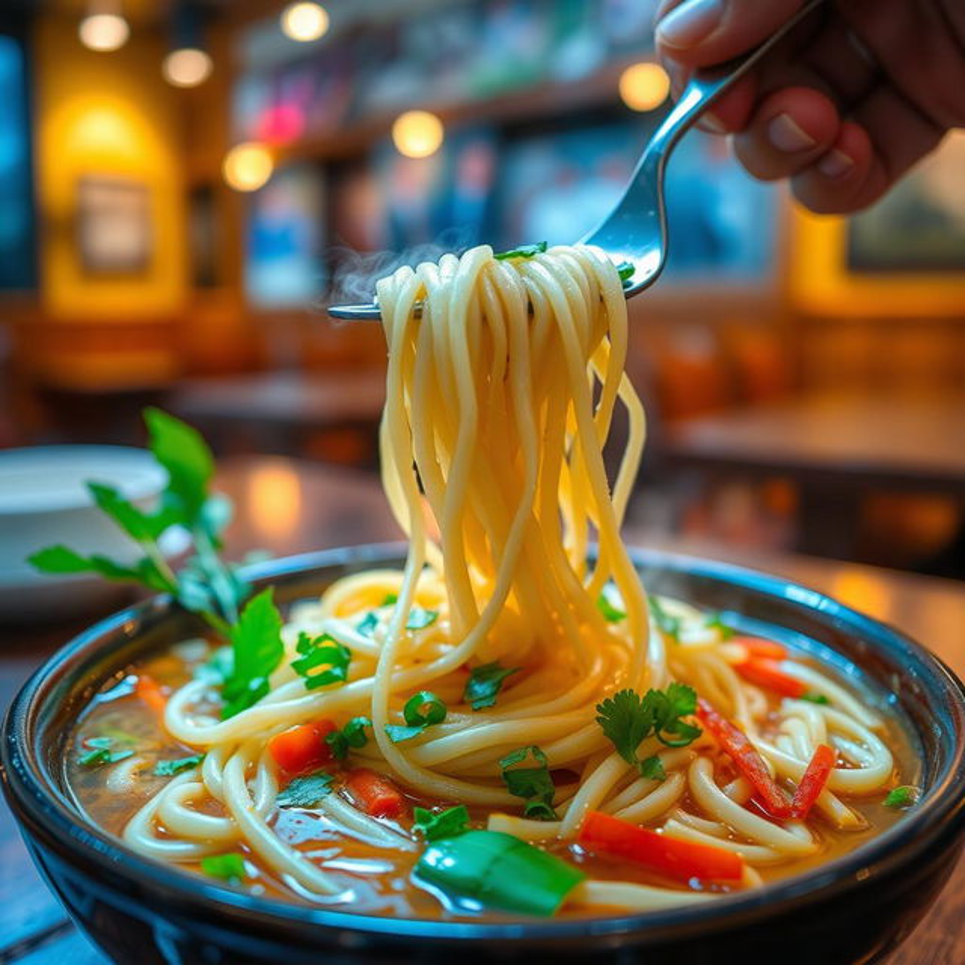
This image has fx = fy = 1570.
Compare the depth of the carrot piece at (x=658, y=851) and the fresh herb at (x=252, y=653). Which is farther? The fresh herb.
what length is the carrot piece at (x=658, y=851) 36 millimeters.
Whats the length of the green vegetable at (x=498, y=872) 32 millimeters.
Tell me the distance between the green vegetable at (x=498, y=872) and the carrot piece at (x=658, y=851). 40 millimeters.
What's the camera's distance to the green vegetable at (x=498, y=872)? 311 millimeters.
